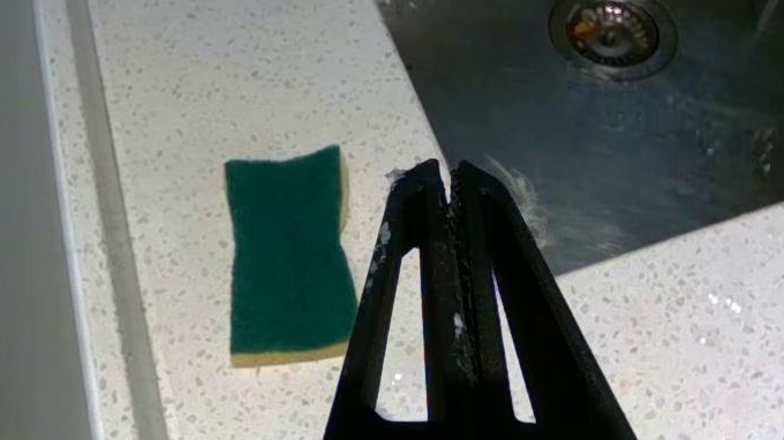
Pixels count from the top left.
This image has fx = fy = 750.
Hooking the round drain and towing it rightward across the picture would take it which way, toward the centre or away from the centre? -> away from the centre
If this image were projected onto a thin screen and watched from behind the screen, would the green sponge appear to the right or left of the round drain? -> right
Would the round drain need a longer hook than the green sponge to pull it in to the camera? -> yes
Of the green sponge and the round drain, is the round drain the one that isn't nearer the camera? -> yes
